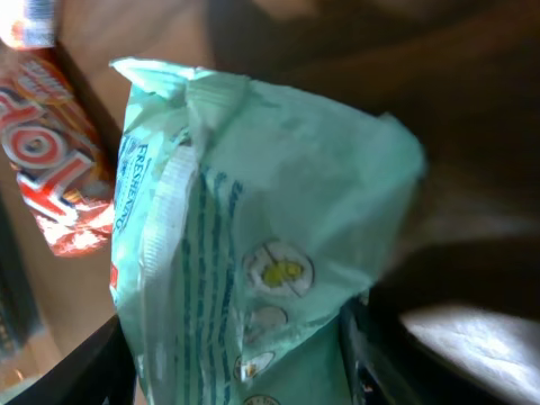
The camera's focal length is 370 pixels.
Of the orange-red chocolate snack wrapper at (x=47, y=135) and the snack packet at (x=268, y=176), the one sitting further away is the orange-red chocolate snack wrapper.
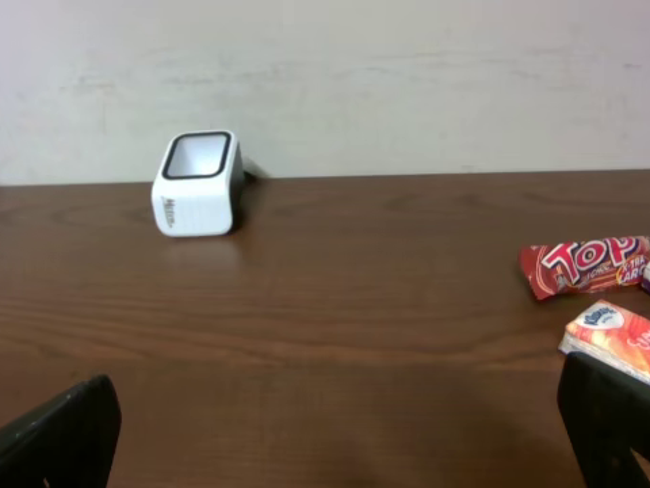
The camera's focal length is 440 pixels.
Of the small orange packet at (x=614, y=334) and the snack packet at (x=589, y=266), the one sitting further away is the snack packet.
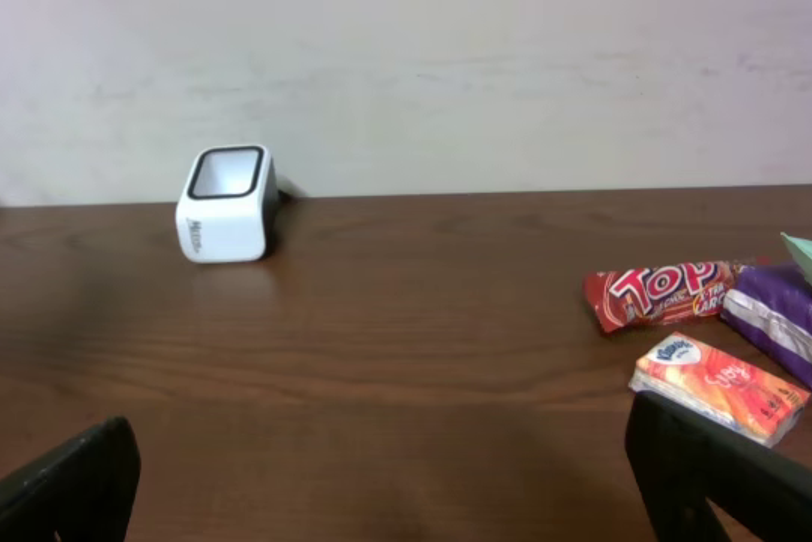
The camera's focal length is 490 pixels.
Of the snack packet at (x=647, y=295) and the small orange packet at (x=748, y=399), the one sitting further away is the snack packet.
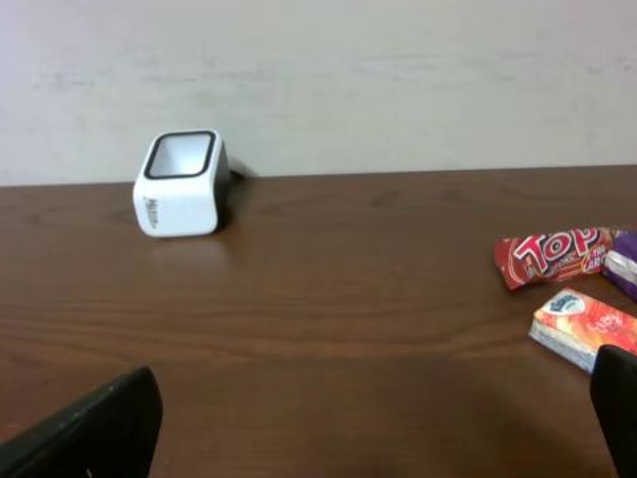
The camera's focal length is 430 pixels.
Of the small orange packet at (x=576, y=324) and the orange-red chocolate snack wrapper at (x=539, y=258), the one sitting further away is the orange-red chocolate snack wrapper.
